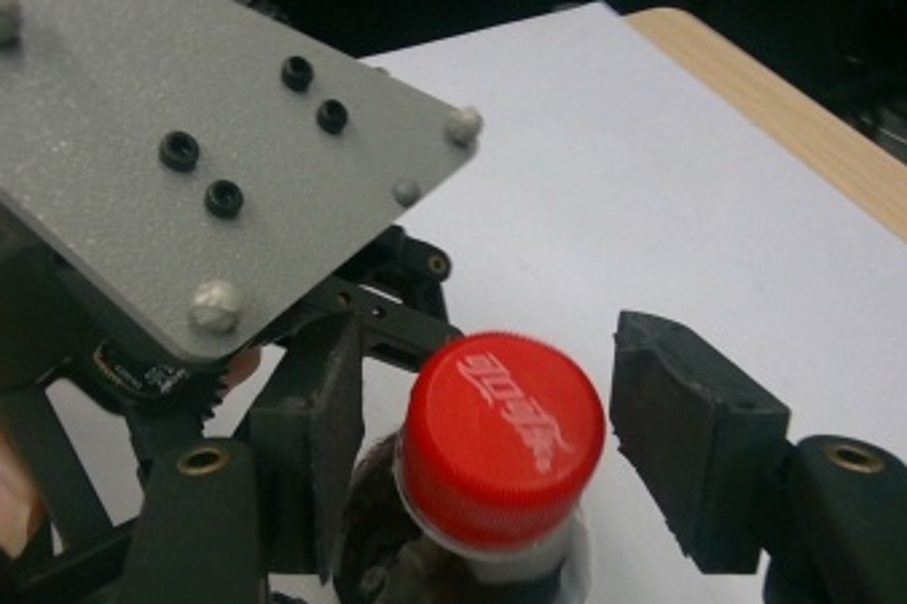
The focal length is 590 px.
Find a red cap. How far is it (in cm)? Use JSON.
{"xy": [503, 436], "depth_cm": 7.7}
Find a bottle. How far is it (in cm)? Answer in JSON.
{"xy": [462, 551], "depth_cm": 8.2}
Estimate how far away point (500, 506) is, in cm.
7.3
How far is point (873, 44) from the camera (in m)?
1.58
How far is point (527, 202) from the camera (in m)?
0.38
